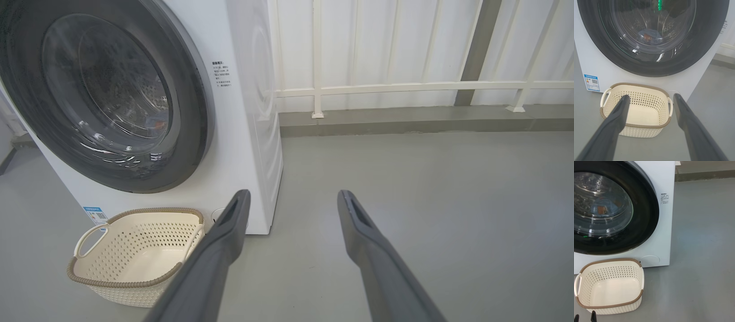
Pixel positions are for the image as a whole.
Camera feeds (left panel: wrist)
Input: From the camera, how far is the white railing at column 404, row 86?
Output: 103.4cm.
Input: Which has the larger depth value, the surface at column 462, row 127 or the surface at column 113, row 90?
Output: The surface at column 462, row 127.
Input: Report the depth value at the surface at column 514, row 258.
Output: 46.8cm.
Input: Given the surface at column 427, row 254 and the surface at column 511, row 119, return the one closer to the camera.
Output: The surface at column 427, row 254.
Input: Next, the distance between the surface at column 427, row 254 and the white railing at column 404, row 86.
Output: 80.9cm.
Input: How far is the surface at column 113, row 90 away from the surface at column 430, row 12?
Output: 120.6cm.
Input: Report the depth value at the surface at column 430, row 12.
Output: 92.5cm.
